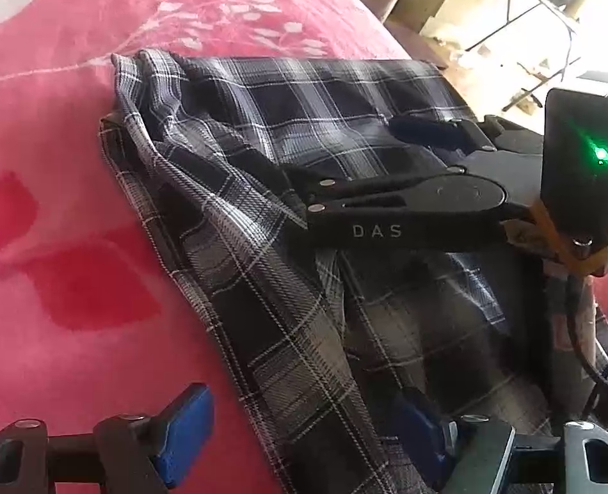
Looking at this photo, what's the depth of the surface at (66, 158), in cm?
about 22.1cm
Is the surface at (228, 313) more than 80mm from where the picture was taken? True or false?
true
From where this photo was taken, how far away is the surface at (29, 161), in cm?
about 21.3cm
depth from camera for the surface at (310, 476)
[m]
about 0.166m
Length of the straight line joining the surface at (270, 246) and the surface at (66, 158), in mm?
about 119mm
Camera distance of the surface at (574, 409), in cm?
about 22.6cm
